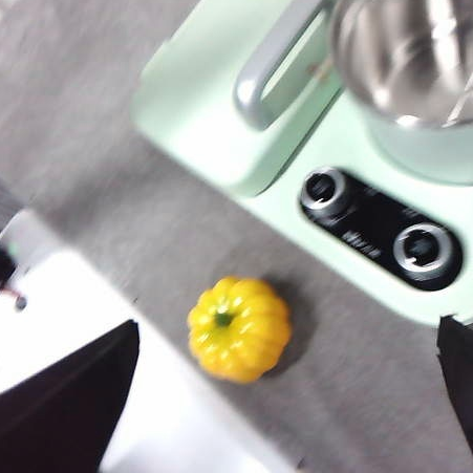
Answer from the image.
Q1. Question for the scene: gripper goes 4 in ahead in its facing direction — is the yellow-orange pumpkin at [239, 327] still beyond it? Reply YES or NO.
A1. YES.

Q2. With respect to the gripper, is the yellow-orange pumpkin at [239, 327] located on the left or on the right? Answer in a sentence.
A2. To bring the tool in line with the yellow-orange pumpkin at [239, 327], nudge it left.

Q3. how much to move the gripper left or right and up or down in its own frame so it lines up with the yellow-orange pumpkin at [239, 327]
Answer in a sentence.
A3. The in-plane displacement from the gripper axis to the yellow-orange pumpkin at [239, 327] amounts to 1.5 in left and 5.2 in down.

